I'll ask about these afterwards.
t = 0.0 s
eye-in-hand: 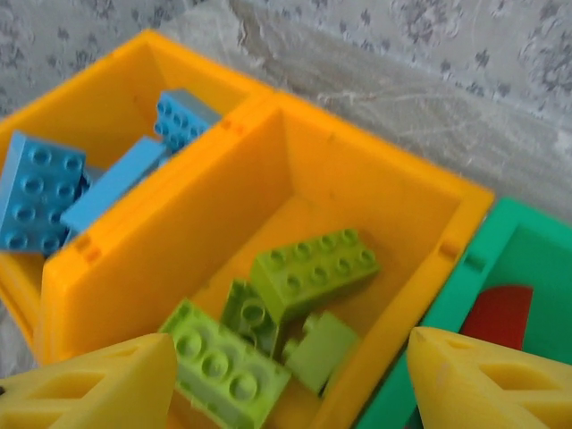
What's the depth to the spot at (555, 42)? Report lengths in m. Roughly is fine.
~0.24 m

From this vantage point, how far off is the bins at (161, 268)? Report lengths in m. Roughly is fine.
~0.17 m

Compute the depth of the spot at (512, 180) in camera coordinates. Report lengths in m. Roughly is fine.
~0.24 m

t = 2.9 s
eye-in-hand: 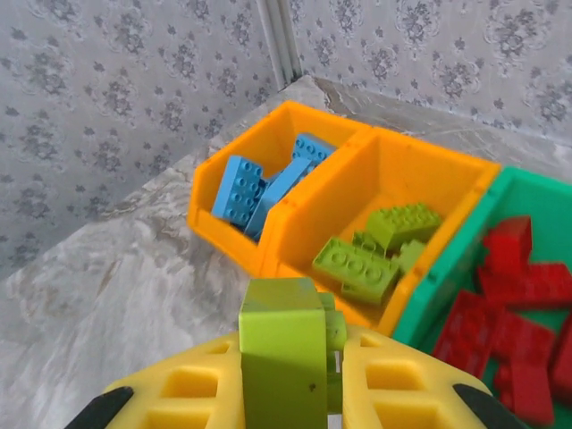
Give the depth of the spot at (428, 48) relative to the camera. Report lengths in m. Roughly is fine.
~0.44 m

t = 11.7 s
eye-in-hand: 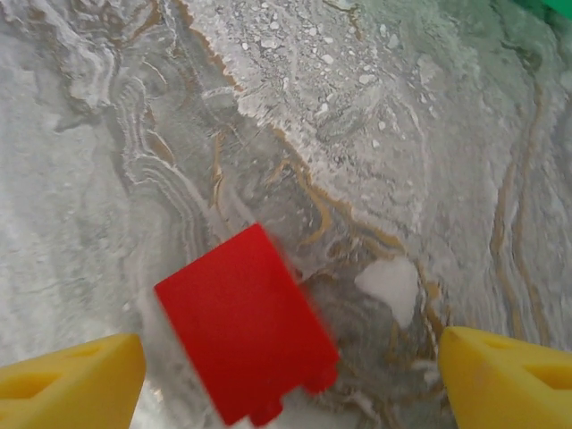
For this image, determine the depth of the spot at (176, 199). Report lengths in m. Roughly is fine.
~0.12 m

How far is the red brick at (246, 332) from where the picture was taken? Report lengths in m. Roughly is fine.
~0.08 m

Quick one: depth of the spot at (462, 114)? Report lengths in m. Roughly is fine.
~0.12 m

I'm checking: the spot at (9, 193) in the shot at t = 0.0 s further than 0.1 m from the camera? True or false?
True

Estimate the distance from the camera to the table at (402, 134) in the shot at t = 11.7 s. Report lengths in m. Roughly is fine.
~0.12 m

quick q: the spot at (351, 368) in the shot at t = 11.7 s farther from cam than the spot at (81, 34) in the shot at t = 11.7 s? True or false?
False

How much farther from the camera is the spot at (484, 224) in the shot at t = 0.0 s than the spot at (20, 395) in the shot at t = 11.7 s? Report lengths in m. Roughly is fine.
0.06 m

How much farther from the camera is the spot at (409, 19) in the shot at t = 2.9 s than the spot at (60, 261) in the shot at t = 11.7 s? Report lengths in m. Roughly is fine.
0.31 m

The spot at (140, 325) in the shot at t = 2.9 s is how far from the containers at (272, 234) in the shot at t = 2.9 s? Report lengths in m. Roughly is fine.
~0.17 m

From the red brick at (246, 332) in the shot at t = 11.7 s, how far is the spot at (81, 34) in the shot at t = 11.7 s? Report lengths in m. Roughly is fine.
~0.13 m

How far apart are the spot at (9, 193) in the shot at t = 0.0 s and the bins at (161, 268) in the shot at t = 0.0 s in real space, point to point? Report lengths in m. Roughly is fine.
~0.09 m

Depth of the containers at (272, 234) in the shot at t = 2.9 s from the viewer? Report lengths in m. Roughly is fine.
~0.29 m

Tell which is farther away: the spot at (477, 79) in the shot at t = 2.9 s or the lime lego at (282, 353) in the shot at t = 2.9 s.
The spot at (477, 79) in the shot at t = 2.9 s

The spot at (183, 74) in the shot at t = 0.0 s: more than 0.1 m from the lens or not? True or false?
True

